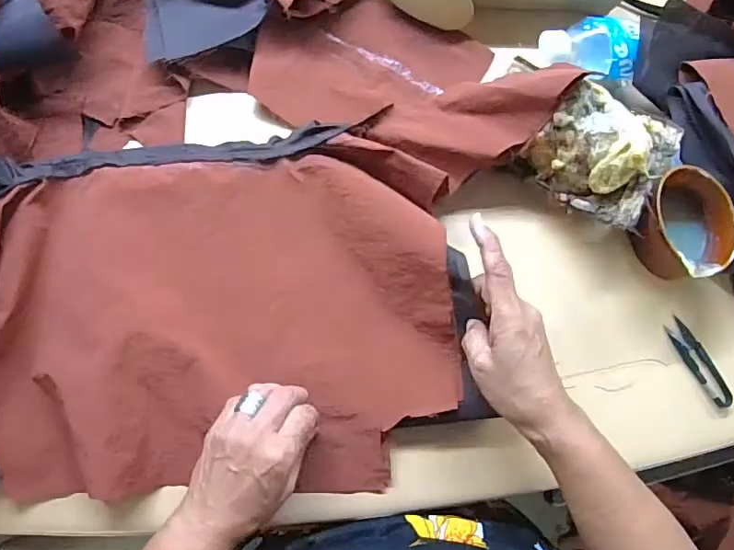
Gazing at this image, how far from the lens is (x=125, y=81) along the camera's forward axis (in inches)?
17.42

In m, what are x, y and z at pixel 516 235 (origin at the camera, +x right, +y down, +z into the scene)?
(0.123, -0.034, 0.456)

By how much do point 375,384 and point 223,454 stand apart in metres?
0.122

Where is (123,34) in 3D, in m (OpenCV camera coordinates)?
(-0.213, -0.227, 0.448)

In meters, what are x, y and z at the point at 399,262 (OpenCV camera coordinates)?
(0.023, -0.009, 0.410)

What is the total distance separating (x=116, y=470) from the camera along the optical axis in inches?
14.07

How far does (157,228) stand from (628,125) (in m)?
0.373

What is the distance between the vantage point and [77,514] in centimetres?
37.5

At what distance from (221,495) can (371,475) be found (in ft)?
0.388

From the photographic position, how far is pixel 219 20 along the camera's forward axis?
442 mm

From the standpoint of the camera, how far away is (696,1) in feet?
1.564

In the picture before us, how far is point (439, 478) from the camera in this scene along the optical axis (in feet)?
1.332

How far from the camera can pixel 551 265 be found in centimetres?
45.3

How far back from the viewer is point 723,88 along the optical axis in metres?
0.427

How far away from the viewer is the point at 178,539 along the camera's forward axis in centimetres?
32.1
